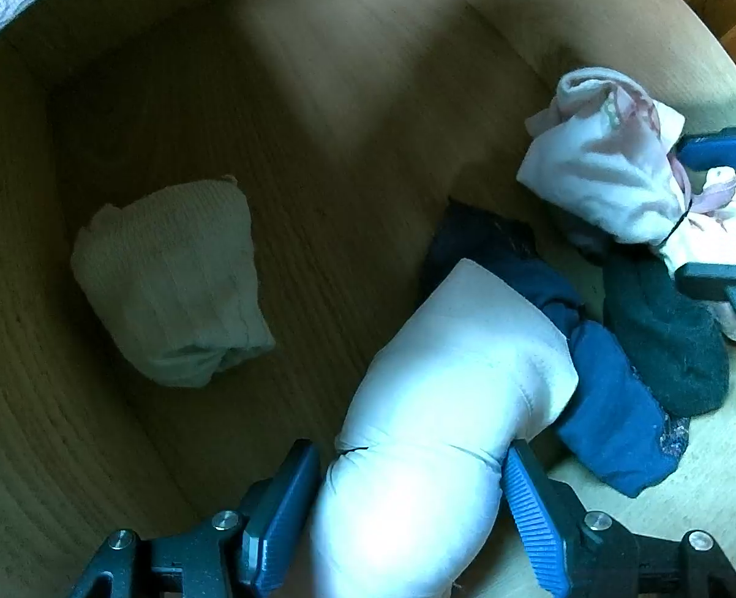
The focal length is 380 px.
Judging from the image, how far is the surface at 660,590 from the surface at 452,464? Round it. Tell me briefly. Answer: Somewhere around 6 cm.
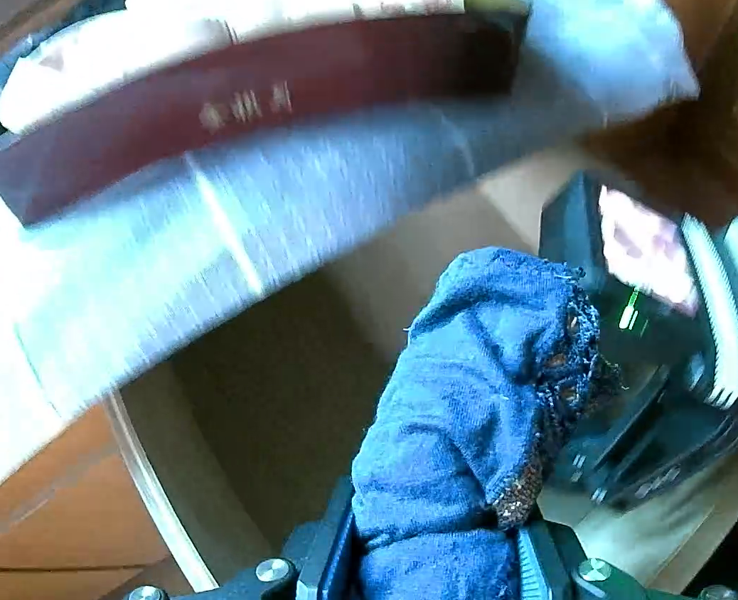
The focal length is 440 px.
Judging from the image, how far is the surface at 514,55 from the surface at 547,542? Round it. Tell me briefly. Answer: Somewhere around 22 cm.
